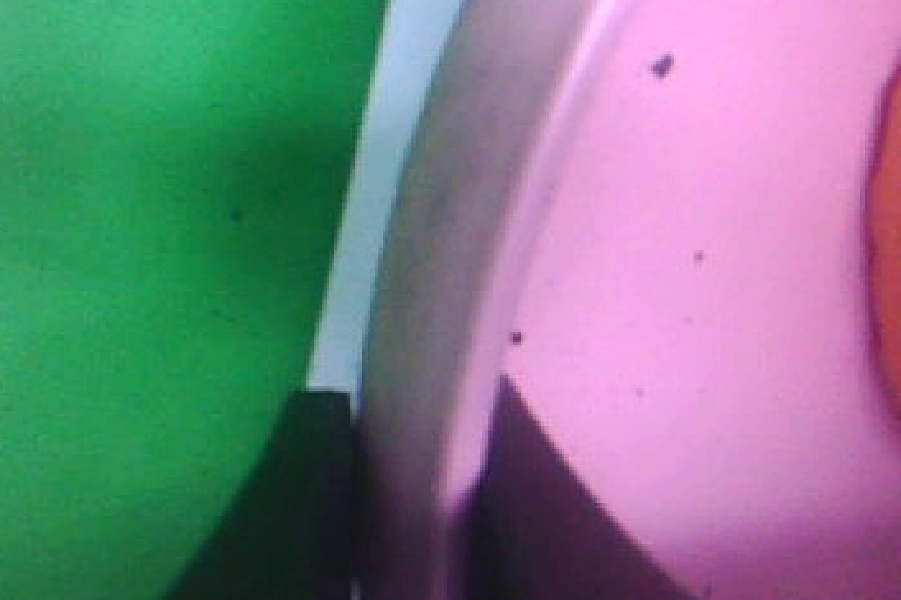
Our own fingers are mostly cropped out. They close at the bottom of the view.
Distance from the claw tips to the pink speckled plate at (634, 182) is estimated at 41 millimeters.
